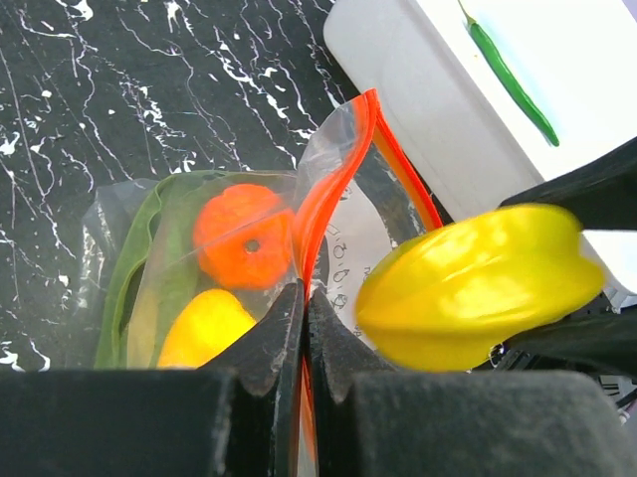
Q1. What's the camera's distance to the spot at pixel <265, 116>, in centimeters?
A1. 42.5 centimeters.

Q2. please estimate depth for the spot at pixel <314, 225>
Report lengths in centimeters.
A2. 14.8 centimeters.

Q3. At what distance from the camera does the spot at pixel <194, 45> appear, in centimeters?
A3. 41.1 centimeters.

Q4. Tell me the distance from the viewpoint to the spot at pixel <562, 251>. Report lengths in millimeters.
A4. 153 millimeters.

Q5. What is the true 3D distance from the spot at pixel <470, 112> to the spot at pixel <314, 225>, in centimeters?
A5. 28.5 centimeters.

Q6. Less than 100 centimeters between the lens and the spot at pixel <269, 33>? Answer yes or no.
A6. Yes.

